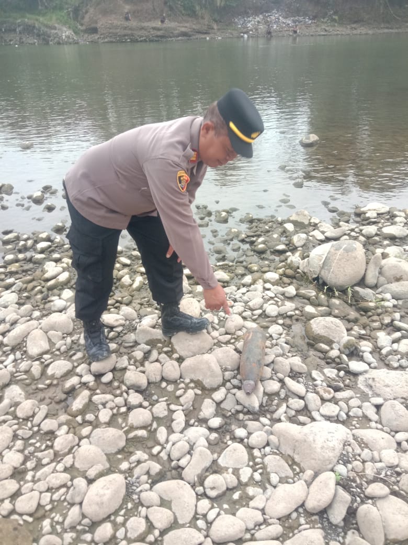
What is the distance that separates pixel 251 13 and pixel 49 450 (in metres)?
63.4

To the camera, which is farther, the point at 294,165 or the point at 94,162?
the point at 294,165

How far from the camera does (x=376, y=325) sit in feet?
11.8

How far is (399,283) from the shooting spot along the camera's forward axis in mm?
4008

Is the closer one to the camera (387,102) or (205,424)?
(205,424)

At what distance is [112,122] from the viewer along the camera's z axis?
1143cm

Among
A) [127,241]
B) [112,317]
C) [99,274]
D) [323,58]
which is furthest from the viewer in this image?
[323,58]

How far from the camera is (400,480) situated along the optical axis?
230 cm

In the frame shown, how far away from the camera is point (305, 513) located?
2195mm

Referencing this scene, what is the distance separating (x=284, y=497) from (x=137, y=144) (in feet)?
7.03

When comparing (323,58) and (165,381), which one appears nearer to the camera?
(165,381)

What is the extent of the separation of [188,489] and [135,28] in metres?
52.2

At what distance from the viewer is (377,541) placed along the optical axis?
204cm

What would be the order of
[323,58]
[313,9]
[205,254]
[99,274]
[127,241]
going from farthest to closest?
[313,9] → [323,58] → [127,241] → [99,274] → [205,254]

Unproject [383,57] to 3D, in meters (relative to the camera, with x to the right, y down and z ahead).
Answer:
(10.13, -12.07, 22.73)

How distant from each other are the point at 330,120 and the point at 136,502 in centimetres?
1092

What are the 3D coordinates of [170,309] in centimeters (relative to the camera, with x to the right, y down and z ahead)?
(-27, 30, 328)

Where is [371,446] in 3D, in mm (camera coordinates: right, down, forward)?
(1040, 1079, 2502)

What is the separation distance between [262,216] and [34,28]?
5131 cm

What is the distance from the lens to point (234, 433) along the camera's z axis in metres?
2.62

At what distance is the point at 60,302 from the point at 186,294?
124 cm

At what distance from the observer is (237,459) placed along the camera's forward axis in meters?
2.45

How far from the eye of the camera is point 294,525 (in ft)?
7.03
